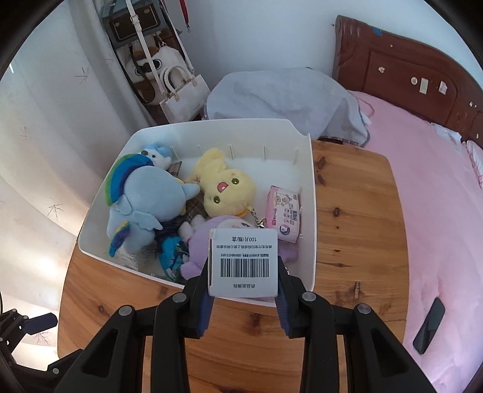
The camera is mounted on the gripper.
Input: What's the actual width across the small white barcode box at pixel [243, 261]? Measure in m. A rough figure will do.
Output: Around 0.04 m.
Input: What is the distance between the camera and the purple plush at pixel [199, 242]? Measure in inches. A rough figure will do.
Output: Around 8 in.
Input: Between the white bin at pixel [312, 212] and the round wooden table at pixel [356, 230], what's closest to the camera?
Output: The white bin.
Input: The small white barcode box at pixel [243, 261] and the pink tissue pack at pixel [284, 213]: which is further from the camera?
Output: The pink tissue pack.
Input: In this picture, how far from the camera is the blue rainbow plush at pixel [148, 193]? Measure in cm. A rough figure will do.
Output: Around 20 cm.
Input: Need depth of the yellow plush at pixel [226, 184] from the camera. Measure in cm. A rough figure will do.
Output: Around 24 cm.
